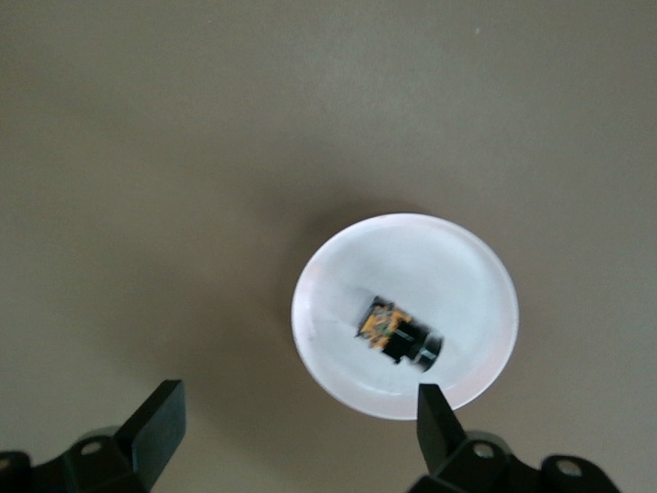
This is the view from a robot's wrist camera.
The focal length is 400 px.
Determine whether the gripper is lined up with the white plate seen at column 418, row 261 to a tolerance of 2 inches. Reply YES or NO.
NO
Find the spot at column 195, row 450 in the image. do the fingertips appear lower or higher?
In the image, the fingertips appear higher than the spot at column 195, row 450.
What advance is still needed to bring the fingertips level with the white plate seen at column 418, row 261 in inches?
Around 6.7 inches forward.
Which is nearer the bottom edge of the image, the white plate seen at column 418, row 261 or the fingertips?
The fingertips are nearer the bottom of the image than the white plate seen at column 418, row 261.
